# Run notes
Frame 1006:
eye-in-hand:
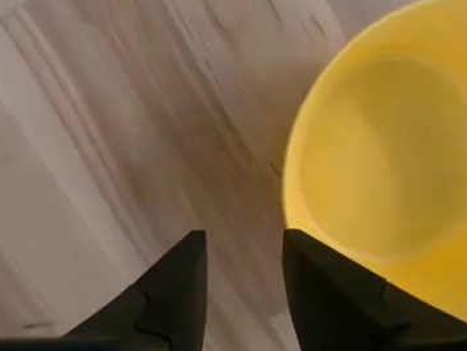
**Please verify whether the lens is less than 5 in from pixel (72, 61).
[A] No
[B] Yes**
[A] No

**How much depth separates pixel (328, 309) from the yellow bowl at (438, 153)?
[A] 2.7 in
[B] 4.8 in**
[B] 4.8 in

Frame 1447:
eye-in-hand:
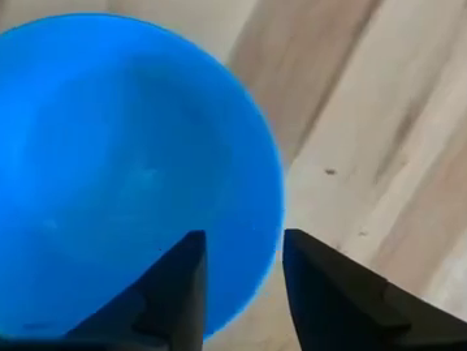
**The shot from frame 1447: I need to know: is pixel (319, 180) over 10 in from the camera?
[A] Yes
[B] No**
[B] No

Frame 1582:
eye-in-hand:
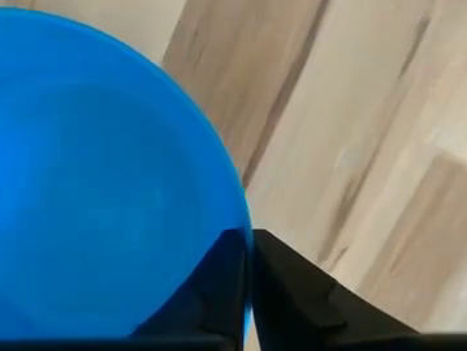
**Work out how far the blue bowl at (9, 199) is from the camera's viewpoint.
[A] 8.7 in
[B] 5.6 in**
[B] 5.6 in

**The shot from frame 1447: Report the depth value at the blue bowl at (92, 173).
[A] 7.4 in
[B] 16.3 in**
[A] 7.4 in

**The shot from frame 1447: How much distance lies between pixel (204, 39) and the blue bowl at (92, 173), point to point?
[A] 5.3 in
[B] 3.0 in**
[B] 3.0 in

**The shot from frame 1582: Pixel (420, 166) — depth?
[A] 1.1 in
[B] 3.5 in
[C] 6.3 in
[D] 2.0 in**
[C] 6.3 in

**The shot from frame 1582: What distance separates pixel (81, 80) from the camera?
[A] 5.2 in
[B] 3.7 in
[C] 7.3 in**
[A] 5.2 in

